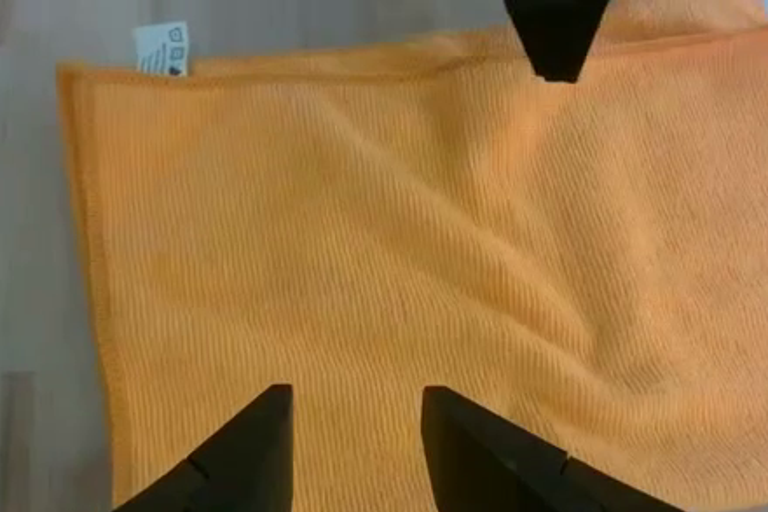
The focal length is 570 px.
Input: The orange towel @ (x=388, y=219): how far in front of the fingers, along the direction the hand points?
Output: 4.6 inches.
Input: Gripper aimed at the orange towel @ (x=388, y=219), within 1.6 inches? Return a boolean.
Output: True
